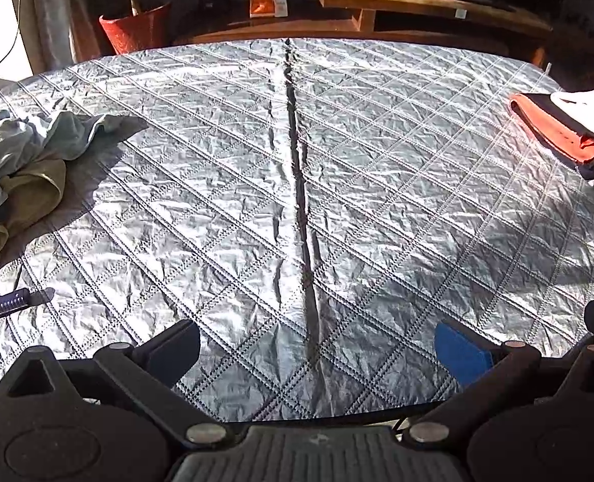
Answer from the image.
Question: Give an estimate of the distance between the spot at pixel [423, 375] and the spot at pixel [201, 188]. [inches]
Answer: 11.6 inches

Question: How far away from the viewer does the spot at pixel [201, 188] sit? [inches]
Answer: 16.0 inches

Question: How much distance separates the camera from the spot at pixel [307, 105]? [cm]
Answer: 51.5 centimetres

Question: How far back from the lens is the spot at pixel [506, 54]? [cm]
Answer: 109.4 centimetres

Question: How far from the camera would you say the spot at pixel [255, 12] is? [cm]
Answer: 109.1 centimetres

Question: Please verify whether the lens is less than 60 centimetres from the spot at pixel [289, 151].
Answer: Yes

